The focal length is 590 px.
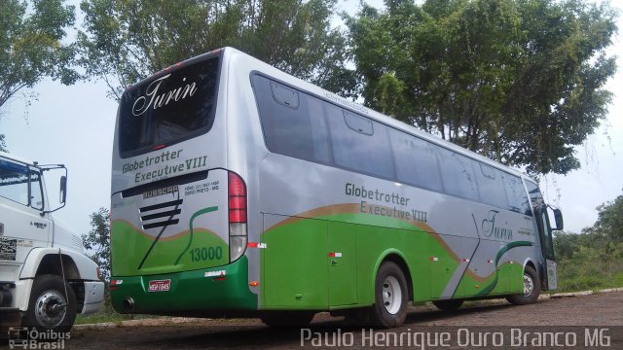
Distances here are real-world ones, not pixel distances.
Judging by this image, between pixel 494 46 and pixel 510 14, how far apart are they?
93 centimetres

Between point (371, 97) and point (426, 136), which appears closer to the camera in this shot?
point (426, 136)

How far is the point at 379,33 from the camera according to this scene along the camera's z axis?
1705cm

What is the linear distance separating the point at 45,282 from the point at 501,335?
639cm

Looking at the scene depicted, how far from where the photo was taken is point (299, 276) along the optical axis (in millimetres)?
7320

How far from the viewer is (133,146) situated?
318 inches

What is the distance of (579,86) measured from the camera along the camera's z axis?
18.2 metres

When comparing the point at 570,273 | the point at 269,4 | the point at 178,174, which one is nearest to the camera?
the point at 178,174

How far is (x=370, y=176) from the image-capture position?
8.99 m

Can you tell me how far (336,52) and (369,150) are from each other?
8.96m

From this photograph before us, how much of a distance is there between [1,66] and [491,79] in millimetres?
13021

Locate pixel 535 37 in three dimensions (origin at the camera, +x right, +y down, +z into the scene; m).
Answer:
(6.70, -4.11, 17.62)

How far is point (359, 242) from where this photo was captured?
852 cm

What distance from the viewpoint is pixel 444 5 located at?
17344mm

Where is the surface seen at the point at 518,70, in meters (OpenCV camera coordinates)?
(6.18, -3.13, 17.62)

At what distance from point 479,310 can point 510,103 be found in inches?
305

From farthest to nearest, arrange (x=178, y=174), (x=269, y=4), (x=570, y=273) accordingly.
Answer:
1. (x=570, y=273)
2. (x=269, y=4)
3. (x=178, y=174)

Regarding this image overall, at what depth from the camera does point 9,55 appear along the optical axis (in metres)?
15.0

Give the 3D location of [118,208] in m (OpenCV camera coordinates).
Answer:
(-2.64, 0.46, 8.06)

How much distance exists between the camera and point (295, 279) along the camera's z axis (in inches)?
286

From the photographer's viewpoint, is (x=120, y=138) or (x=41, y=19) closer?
(x=120, y=138)

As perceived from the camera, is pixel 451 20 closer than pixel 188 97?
No

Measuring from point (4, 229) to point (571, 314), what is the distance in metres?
9.63
